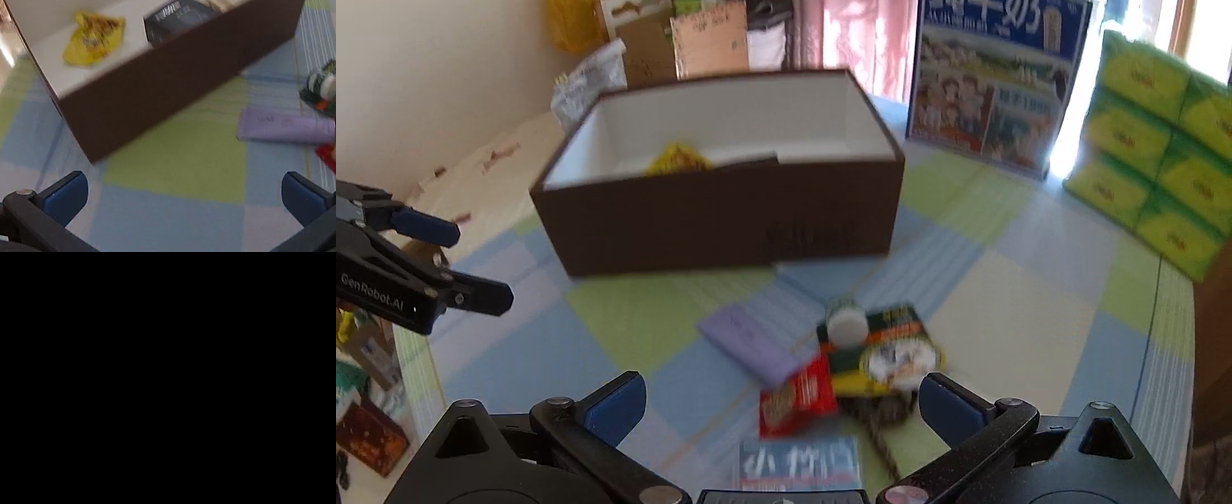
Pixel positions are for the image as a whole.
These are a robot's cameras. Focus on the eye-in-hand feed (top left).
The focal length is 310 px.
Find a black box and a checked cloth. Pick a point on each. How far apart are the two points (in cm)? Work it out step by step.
Black box: pixel (177, 20), depth ≈ 39.9 cm
Checked cloth: pixel (175, 167), depth ≈ 32.8 cm
Difference in the image plane ≈ 17.8 cm
Depth difference = 39.9 - 32.8 = 7.1 cm
Straight-line distance = √(difference in the image plane² + depth difference²) = √(17.8² + 7.1²) = 19.2 cm
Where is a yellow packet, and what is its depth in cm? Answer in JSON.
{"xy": [92, 37], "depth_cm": 42.5}
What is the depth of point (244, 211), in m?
0.30
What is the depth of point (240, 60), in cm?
38.1
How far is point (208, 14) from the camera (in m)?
0.41
